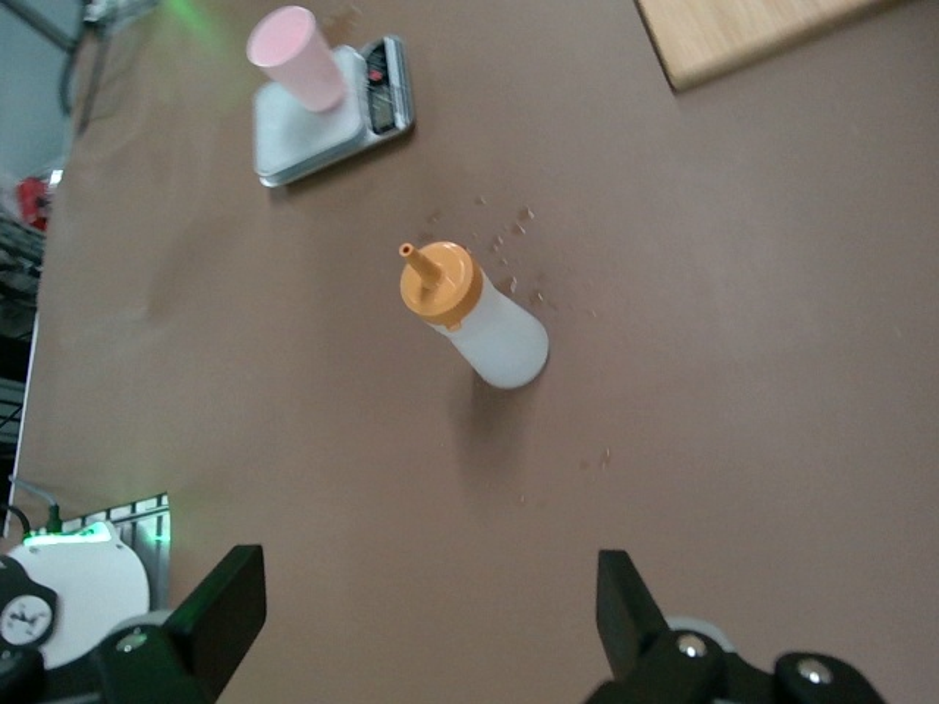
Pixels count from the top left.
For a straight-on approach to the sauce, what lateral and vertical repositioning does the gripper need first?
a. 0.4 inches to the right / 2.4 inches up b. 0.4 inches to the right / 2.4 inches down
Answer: a
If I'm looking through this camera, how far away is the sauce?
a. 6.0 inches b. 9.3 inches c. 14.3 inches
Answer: c
